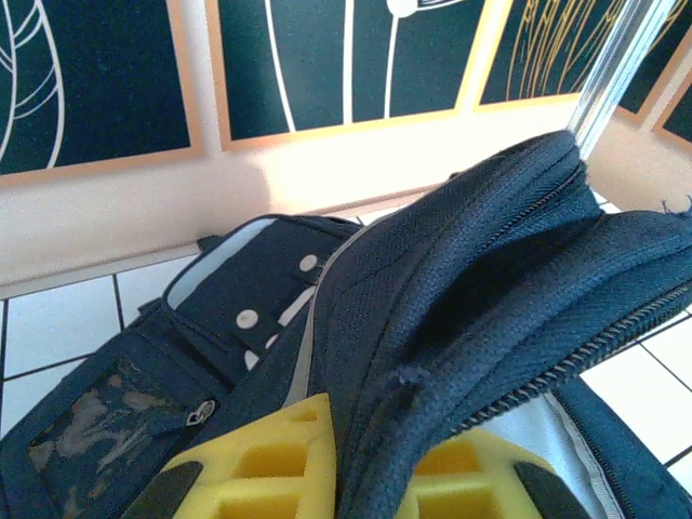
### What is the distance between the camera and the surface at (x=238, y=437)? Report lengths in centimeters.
7.1 centimeters

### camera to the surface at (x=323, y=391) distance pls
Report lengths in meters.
0.090 meters

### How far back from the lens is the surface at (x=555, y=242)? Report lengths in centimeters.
6.9 centimeters

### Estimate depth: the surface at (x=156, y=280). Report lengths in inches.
18.2 inches

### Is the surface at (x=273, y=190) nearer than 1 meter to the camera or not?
Yes

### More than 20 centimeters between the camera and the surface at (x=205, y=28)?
Yes

